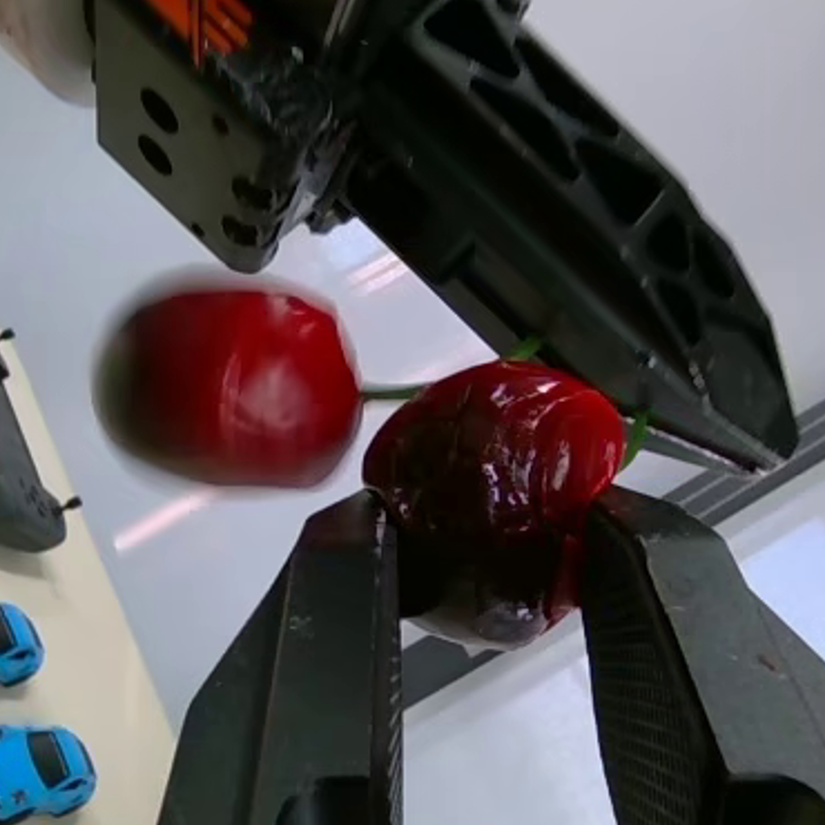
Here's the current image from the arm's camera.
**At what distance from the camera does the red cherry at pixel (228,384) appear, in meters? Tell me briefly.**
The depth of the red cherry at pixel (228,384) is 0.112 m.

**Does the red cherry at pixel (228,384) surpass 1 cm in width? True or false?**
true

